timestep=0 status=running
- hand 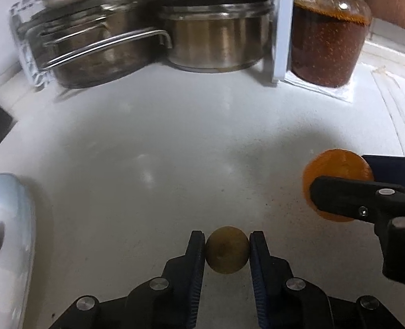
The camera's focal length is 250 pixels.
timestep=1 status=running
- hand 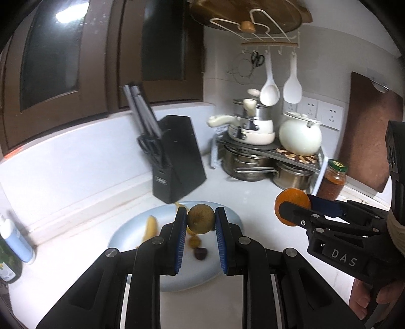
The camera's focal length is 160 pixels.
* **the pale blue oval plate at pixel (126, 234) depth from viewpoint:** 310 millimetres
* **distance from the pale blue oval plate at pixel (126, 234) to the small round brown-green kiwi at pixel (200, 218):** 285 millimetres
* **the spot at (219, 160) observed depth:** 631 millimetres
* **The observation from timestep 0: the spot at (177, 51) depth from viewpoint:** 303 millimetres
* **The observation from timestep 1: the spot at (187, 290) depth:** 219 millimetres
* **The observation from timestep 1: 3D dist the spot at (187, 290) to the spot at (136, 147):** 376 millimetres
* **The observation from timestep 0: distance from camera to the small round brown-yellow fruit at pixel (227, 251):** 108 millimetres
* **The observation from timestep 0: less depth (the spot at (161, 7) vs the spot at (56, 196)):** the spot at (56, 196)
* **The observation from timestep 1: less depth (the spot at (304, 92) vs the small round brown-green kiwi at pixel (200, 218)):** the small round brown-green kiwi at pixel (200, 218)
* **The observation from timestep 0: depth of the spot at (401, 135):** 209 millimetres
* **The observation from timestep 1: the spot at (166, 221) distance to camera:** 369 millimetres
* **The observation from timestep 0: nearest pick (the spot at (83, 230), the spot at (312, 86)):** the spot at (83, 230)
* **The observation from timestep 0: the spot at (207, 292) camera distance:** 129 millimetres
